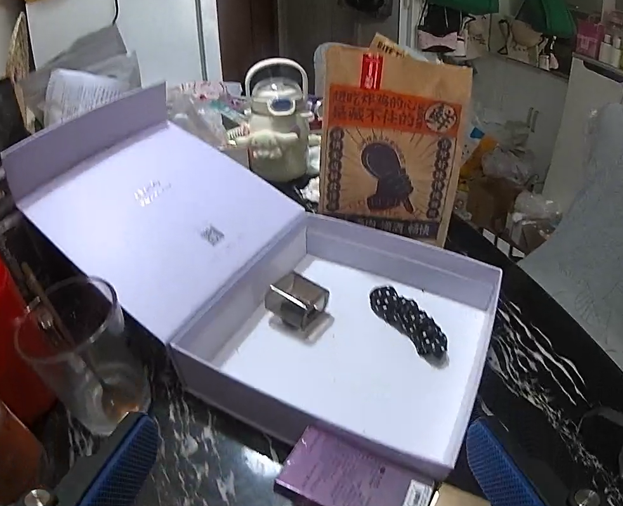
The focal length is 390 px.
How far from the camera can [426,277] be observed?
398mm

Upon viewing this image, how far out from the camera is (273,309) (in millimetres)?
360

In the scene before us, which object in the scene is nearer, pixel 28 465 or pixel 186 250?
pixel 28 465

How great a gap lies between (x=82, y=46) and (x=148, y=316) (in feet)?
1.597

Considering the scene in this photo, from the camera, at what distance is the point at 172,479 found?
0.791 feet

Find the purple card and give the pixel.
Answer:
(353, 486)

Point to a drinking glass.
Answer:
(81, 345)

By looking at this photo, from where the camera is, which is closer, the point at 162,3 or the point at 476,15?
the point at 162,3

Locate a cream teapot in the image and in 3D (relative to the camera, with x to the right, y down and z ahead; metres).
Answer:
[277, 129], at (-0.050, -0.185, 0.559)

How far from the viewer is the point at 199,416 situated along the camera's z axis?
28.8 cm

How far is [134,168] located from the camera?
0.380m

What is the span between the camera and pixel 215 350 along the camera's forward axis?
0.334 meters

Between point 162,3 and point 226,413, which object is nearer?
point 226,413

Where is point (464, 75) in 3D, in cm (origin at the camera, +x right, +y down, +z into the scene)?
(15.0, -18.2, 34.1)

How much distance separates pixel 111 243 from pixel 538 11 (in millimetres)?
2538

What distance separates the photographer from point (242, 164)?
19.31 inches

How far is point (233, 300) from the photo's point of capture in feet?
1.122

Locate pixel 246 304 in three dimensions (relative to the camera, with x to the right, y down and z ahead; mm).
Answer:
(-62, 49, 366)

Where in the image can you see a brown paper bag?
(392, 148)

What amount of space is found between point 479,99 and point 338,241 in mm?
2164

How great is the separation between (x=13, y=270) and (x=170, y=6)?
850 mm
